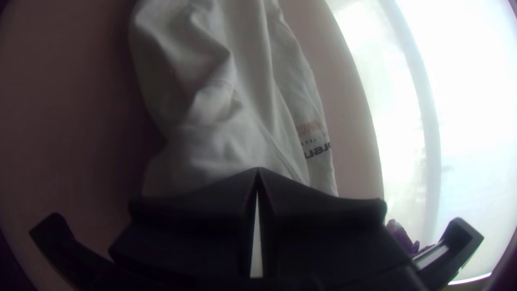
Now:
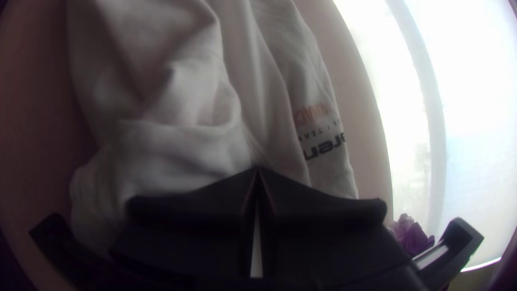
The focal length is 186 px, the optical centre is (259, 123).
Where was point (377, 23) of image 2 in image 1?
[377, 46]
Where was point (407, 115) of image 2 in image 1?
[401, 130]
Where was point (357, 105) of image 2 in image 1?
[348, 122]
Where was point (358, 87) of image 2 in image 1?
[351, 106]
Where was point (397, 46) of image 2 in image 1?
[395, 67]
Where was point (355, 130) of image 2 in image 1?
[344, 143]
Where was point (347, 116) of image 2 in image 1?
[336, 131]
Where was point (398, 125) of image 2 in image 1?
[393, 140]
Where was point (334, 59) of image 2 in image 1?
[329, 84]
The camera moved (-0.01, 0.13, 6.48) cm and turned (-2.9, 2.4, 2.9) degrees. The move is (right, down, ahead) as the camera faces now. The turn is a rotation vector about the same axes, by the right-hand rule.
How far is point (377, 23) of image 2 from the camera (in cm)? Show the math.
In image 1: (377, 46)
Lens distortion: too large to triangulate
Estimated depth ≈ 39.0 cm
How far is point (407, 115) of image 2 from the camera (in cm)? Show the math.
In image 1: (401, 130)
Lens distortion: too large to triangulate
Estimated depth ≈ 41.1 cm
